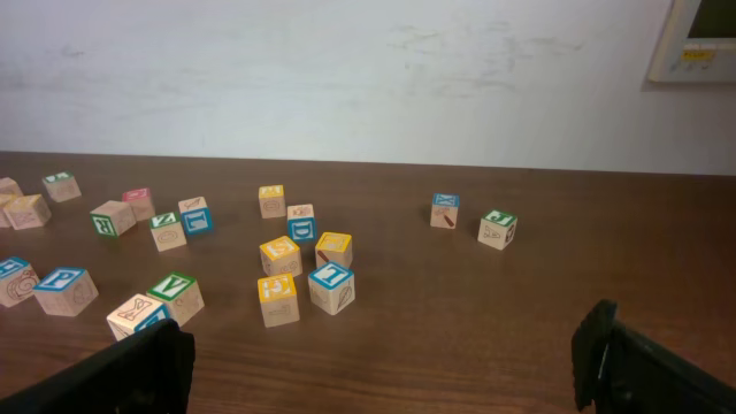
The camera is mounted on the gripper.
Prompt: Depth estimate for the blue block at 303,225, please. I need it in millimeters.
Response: 422 millimeters

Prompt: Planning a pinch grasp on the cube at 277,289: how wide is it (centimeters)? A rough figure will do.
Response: 3 centimeters

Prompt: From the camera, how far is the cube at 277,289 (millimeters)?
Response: 317 millimeters

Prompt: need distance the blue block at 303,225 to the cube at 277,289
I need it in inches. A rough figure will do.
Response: 5 inches

